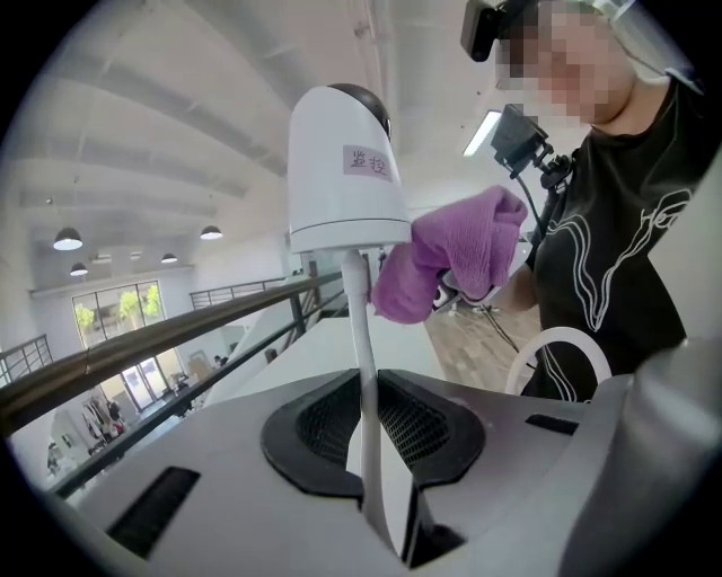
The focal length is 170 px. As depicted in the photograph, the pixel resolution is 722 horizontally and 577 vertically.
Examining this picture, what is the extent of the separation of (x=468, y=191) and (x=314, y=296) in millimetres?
4668

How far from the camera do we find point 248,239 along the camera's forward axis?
472.3cm

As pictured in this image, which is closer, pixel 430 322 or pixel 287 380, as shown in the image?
pixel 287 380

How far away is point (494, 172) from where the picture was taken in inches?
124.96

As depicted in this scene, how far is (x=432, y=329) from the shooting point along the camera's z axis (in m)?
2.602

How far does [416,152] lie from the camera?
3408 mm

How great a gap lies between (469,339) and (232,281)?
275.69 inches

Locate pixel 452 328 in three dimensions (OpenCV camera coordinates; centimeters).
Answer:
(135.5, 67.6, 248.0)

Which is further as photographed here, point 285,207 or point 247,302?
point 285,207

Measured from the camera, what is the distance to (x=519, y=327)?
6.415ft

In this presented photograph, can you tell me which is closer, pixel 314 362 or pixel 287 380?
pixel 287 380

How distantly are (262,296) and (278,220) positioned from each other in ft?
15.287

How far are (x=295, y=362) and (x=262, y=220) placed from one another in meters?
5.337

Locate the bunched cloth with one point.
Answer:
(451, 265)

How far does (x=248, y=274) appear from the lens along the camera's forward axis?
5035 millimetres

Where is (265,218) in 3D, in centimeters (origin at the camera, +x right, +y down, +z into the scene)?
(-301.9, -202.9, 446.9)

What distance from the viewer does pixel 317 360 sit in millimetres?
630

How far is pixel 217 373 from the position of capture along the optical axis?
0.467 metres
